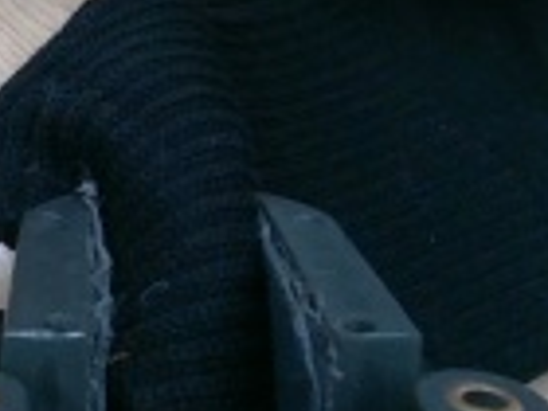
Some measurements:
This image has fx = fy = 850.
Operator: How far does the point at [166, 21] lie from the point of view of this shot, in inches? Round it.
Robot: 4
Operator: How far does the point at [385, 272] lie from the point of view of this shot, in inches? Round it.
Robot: 5
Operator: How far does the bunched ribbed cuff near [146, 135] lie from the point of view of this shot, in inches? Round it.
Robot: 4
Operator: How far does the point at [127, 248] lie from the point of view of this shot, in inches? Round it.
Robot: 3
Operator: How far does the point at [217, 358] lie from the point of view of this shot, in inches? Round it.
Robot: 3
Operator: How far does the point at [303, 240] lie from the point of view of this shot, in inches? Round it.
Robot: 4
